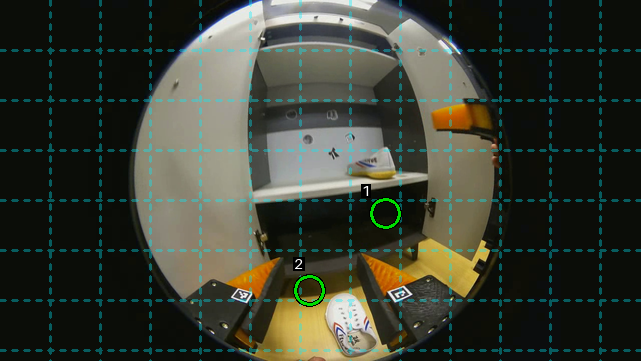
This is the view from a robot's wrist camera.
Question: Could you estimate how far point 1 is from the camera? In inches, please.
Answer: 22.0

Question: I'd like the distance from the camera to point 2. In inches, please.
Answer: 13.2

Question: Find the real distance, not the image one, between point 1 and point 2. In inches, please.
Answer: 15.8

